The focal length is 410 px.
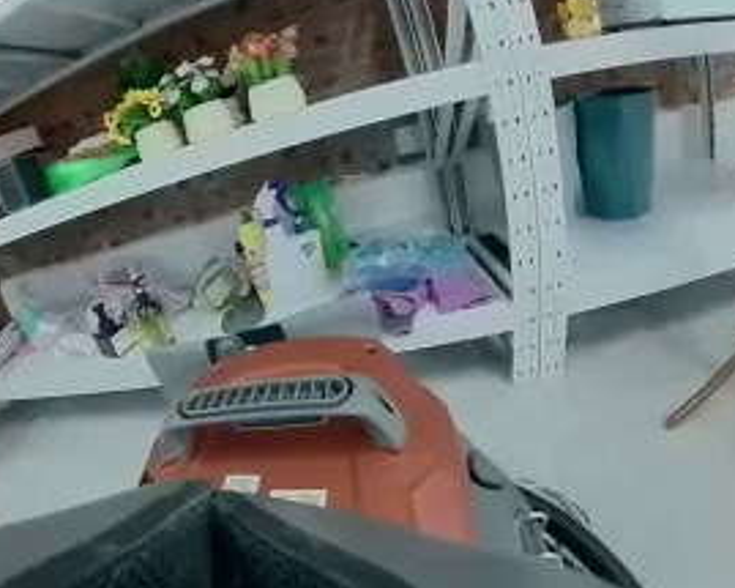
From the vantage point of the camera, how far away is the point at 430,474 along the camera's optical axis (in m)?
0.230

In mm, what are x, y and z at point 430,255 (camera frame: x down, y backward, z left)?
(-79, -902, -133)

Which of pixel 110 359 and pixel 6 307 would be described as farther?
pixel 6 307

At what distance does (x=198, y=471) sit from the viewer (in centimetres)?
23.1

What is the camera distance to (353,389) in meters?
0.225

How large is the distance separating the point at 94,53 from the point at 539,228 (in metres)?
1.306

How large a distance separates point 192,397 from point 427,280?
2.274ft

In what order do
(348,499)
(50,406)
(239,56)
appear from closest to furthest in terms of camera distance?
1. (348,499)
2. (239,56)
3. (50,406)

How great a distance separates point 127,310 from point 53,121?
0.842 meters

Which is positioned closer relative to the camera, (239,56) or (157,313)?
(239,56)

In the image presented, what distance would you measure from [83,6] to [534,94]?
0.957 metres

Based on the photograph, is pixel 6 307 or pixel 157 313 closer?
pixel 157 313

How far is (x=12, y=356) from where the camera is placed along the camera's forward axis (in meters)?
0.972

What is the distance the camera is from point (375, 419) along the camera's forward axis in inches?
8.64

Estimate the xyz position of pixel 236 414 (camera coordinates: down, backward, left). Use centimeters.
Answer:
(6.8, -21.8, 7.0)

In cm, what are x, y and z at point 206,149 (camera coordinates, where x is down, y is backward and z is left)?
(-25.1, -64.2, 26.1)

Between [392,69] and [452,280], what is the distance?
28.71 inches

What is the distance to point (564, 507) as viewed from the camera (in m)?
0.610

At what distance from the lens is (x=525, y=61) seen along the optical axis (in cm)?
63.3

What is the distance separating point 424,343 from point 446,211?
2.010 ft

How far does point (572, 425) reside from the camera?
76.9cm

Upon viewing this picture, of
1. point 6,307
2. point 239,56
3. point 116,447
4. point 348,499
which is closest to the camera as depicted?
point 348,499

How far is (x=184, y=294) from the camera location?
42.44 inches
